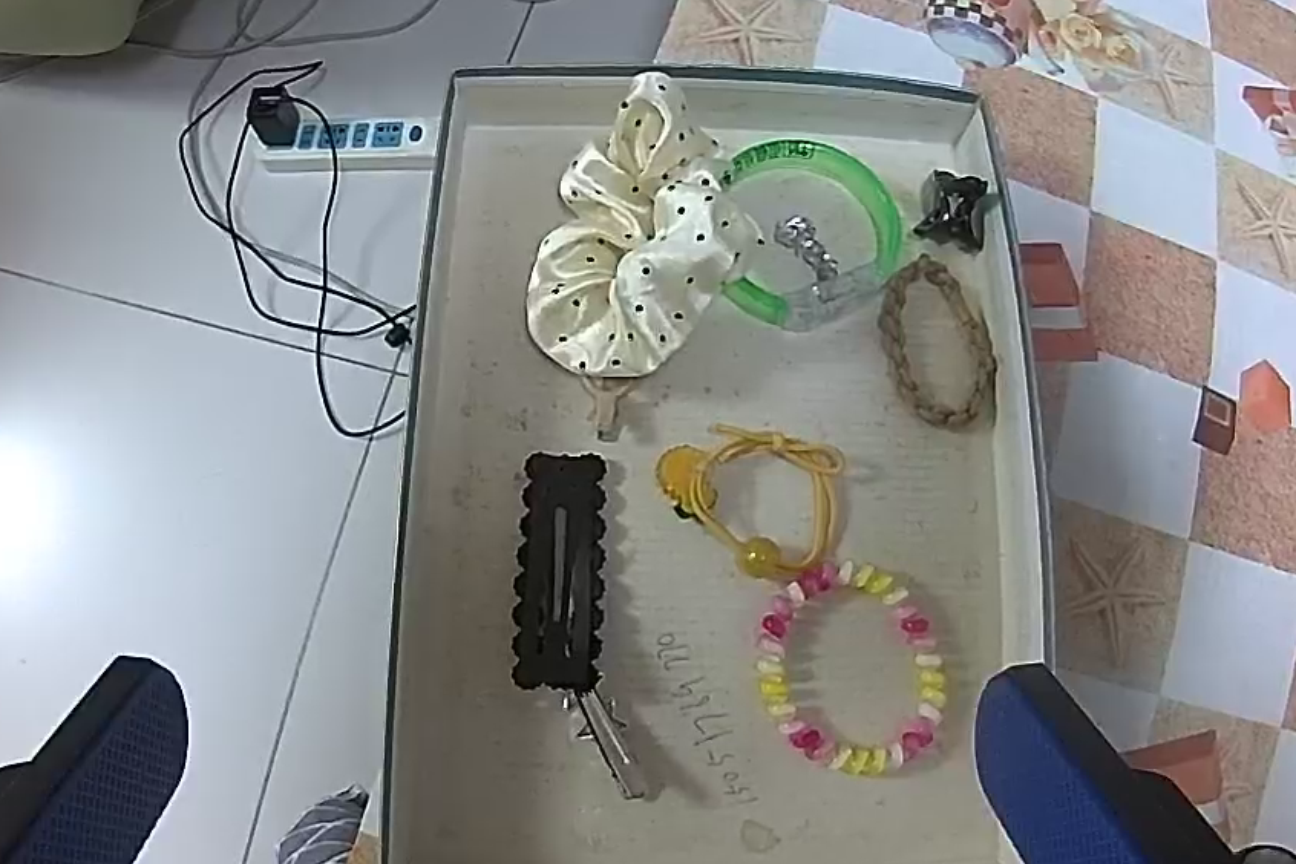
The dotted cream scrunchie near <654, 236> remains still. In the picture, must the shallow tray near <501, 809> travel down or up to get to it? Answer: up
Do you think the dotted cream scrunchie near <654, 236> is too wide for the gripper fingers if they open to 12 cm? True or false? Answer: False
